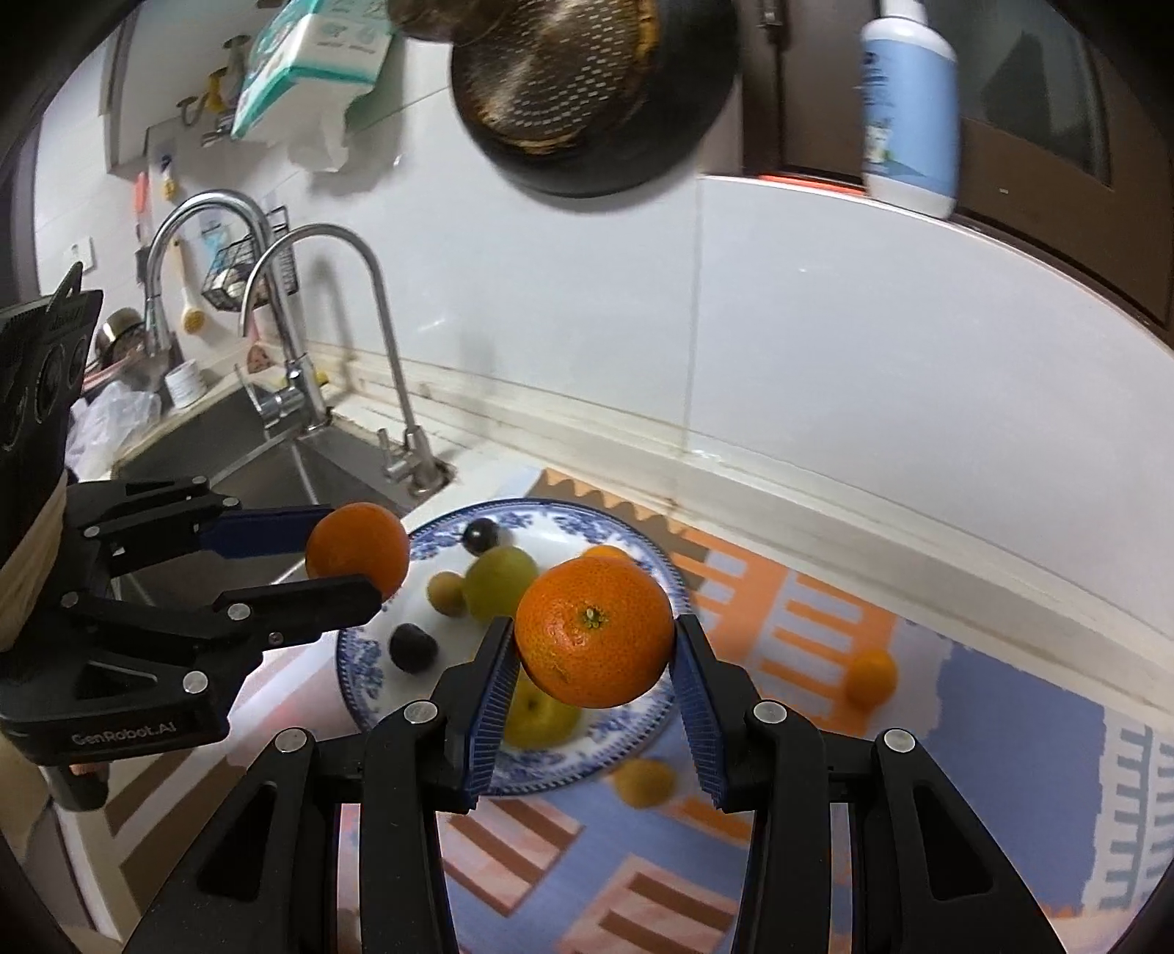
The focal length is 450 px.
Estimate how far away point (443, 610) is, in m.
0.26
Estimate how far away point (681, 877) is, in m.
0.15
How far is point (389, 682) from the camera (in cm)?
22.5
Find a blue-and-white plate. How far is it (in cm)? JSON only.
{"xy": [552, 531], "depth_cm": 32.3}
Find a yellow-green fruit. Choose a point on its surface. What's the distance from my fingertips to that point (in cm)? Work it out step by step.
Where the fingertips would meet: at (598, 630), depth ≈ 12.9 cm
Yellow-green fruit: at (499, 574), depth ≈ 24.1 cm
Forward = object depth - fingertip depth = 24.1 - 12.9 = 11.2 cm
Right of the fingertips ≈ -5.3 cm
Down from the fingertips ≈ 0.1 cm
Straight-line distance = √(forward² + right² + down²) = √(11.2² + (-5.3)² + 0.1²) = 12.4 cm
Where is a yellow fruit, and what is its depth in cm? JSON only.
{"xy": [540, 720], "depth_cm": 18.1}
